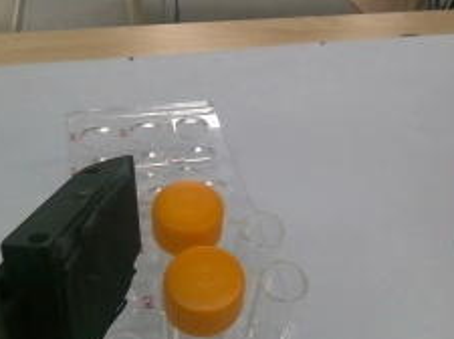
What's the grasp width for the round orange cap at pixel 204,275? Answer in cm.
1.9 centimeters wide.
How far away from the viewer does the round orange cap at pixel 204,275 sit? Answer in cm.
About 11.1 centimeters from the camera.
